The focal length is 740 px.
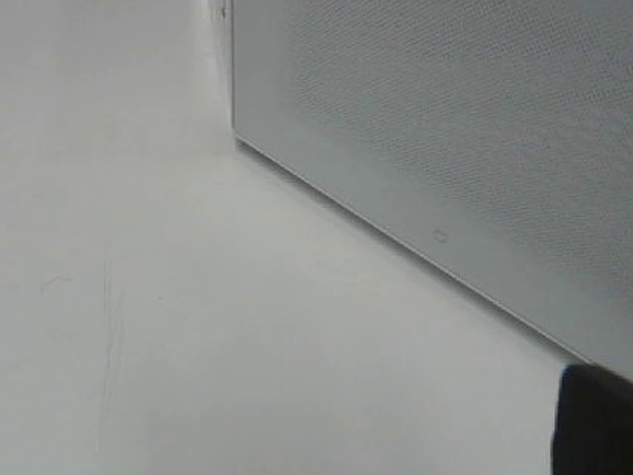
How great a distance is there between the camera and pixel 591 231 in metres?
0.378

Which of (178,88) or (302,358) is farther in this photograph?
(178,88)

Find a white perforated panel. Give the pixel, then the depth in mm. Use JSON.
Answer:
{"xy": [502, 119], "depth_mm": 377}

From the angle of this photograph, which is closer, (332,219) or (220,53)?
(332,219)

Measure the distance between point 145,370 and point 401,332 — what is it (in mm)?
153

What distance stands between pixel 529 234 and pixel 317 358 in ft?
0.446

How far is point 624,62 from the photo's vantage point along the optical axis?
32.0 cm

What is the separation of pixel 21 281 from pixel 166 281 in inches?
3.56

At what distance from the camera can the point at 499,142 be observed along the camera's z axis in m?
0.386

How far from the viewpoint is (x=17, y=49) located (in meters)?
0.621

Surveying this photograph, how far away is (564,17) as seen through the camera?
327 millimetres

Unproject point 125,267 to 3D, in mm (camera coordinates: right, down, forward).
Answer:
(-122, 19, 469)

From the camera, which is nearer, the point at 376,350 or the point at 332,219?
the point at 376,350

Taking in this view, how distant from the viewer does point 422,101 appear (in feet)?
1.330

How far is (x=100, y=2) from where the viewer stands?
677mm

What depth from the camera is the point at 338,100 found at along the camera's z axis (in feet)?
1.479

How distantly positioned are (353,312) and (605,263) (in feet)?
0.475

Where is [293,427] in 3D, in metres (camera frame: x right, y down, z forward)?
(-0.013, 0.103, 0.402)
